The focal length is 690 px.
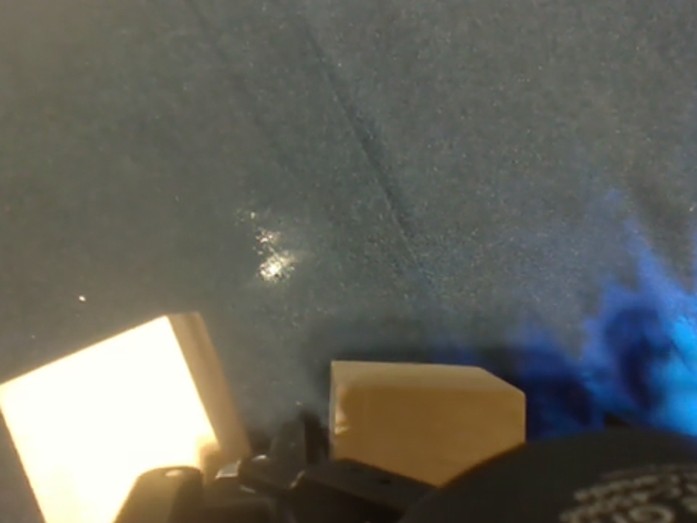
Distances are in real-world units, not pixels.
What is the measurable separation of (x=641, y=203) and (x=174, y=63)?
0.650 feet

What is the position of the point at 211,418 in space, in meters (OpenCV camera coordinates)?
(-0.044, 0.050, 0.217)

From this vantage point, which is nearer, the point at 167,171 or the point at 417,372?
the point at 417,372

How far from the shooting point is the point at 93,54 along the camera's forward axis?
27.6 centimetres

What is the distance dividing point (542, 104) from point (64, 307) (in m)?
0.21

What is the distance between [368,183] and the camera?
0.28 metres

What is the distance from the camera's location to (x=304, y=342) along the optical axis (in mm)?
274

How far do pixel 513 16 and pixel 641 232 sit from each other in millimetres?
103

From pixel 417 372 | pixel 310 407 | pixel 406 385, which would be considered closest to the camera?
pixel 406 385

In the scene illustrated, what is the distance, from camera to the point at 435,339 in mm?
277

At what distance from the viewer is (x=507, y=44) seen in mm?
286

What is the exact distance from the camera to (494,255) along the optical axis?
281 millimetres

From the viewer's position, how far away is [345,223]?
278 mm

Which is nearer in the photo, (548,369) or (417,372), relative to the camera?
(417,372)

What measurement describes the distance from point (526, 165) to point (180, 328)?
153mm

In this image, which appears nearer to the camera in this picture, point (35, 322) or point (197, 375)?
point (197, 375)

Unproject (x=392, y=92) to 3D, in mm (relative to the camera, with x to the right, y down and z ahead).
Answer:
(18, -69, 282)

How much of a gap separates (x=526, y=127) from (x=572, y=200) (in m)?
0.04

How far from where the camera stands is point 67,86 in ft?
0.90

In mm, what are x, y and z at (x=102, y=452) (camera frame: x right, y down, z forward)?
(-75, 59, 211)

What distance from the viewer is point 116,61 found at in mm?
277

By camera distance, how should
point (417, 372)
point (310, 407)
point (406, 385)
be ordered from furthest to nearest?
point (310, 407)
point (417, 372)
point (406, 385)

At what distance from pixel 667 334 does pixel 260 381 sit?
165 millimetres
